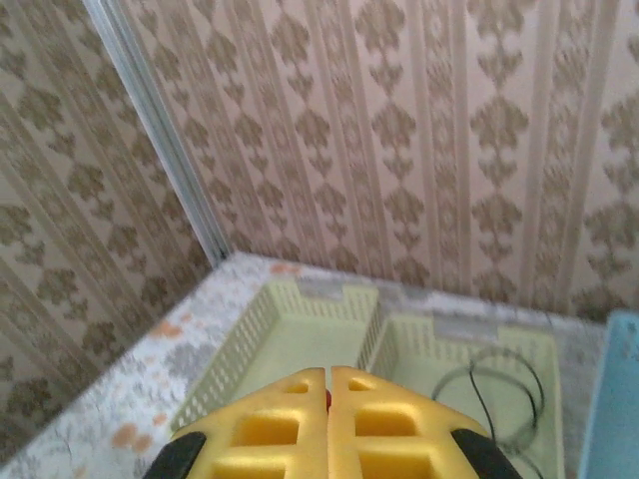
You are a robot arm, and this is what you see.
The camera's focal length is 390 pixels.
- Give the pixel coordinates of the metal corner post. If it isn't there, say "null".
- (160, 135)
- How far from the camera would you say the surface at (143, 44) is?
- 27.9 inches.
- Find the distance between the surface at (406, 51) and the camera.
- Roughly 19.3 inches from the viewpoint.
